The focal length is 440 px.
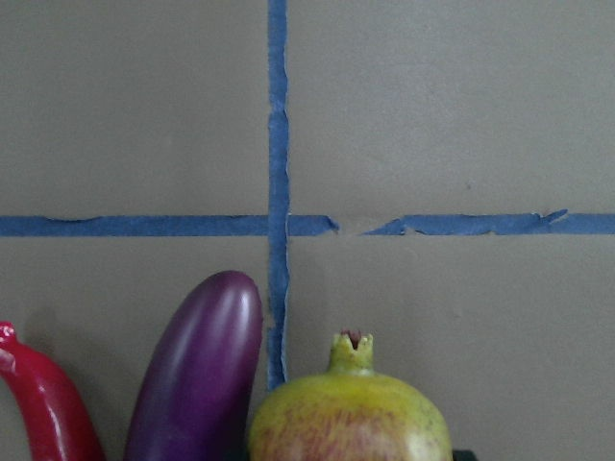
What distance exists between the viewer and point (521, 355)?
0.199 m

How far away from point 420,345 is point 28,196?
19.7cm

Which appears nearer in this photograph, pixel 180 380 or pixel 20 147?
pixel 180 380

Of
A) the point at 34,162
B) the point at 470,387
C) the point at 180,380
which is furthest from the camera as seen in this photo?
the point at 34,162

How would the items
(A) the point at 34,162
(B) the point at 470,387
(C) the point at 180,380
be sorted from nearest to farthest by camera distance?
(C) the point at 180,380
(B) the point at 470,387
(A) the point at 34,162

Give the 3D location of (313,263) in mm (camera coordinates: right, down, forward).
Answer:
(2, 16, 206)

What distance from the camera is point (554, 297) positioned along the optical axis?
0.671 feet

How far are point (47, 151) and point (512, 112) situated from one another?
23.2 centimetres

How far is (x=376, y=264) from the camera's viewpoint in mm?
207

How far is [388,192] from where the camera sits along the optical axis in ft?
0.703

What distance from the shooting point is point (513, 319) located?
20.2 cm

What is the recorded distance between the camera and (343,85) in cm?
22.6

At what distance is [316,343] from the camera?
0.199 metres

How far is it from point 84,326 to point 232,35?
16.0 cm

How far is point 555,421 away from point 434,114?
15.1 cm

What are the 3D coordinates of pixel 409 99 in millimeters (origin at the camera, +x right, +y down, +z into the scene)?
(51, -66, 225)

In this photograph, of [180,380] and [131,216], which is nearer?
[180,380]

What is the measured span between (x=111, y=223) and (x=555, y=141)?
22.0 cm

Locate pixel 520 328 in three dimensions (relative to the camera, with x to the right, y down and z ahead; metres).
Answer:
(0.096, 0.045, 0.201)

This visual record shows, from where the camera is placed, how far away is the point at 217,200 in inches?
8.37

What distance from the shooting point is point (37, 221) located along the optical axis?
209 mm
